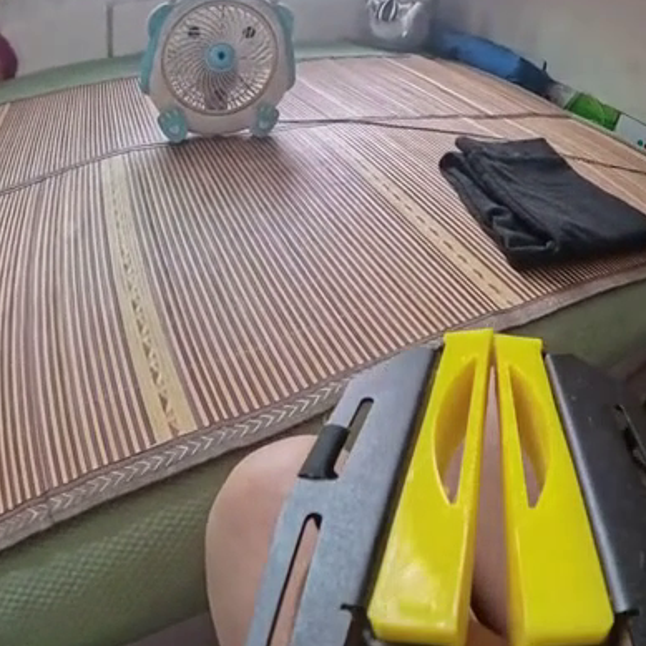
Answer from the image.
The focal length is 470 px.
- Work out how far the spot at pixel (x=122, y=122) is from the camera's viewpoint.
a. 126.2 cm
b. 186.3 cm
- a
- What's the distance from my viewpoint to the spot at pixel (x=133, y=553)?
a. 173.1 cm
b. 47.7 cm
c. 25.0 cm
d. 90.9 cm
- b
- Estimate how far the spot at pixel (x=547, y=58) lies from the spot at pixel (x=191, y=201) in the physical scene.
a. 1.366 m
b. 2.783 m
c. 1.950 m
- c
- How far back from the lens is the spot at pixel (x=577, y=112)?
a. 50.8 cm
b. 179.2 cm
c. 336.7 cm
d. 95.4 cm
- b
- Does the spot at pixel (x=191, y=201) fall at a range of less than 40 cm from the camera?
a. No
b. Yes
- a
